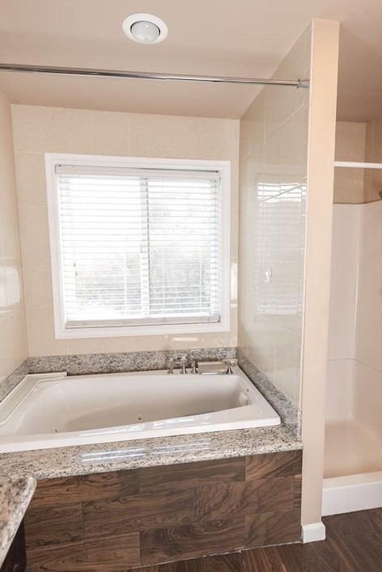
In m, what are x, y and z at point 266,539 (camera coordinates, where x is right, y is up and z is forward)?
(0.36, -1.21, 1.57)

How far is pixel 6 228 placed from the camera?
207 cm

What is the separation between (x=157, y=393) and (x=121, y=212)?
126cm

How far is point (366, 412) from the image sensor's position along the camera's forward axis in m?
2.43

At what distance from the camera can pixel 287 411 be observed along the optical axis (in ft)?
5.46

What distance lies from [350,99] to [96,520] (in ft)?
8.73

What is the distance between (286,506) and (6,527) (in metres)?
1.33

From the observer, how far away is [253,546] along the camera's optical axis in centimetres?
157

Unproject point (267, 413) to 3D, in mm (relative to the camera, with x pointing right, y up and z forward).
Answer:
(407, -671, 1752)

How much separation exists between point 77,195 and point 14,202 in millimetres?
382

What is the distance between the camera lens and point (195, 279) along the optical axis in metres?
2.51

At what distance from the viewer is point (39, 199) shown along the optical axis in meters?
2.29

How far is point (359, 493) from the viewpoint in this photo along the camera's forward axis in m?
1.75

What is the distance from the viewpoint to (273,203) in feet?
5.92

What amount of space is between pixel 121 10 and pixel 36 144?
117 cm

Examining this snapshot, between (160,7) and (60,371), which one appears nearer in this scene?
(160,7)

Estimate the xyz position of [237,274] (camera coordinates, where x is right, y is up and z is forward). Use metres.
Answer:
(0.35, 0.08, 2.49)

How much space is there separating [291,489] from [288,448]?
22 cm

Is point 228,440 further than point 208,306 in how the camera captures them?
No

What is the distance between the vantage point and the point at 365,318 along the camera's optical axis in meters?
2.46

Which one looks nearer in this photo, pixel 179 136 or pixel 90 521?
pixel 90 521
